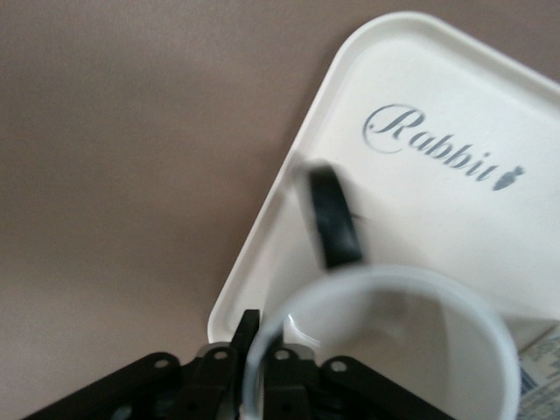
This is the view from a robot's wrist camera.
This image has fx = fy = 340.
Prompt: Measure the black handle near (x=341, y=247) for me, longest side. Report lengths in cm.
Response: 4.2

